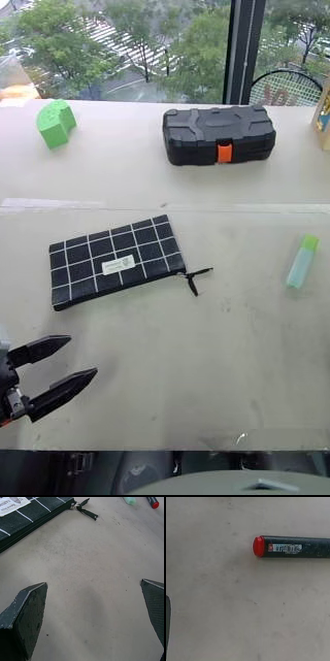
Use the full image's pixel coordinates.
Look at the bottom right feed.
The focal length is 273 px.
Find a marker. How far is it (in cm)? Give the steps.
Location: (317, 547)
Edges: (318, 558), (319, 538)
Span in the image = sqrt((319 - 318)^2 + (558 - 538)^2) = 20 px
True span: about 1.5 cm
Depth = focal length * true span / span in the image = 273 * 1.5 / 20 = 20.5 cm
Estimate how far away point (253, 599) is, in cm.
18.5
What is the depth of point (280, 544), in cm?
19.6
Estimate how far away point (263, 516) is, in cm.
21.5
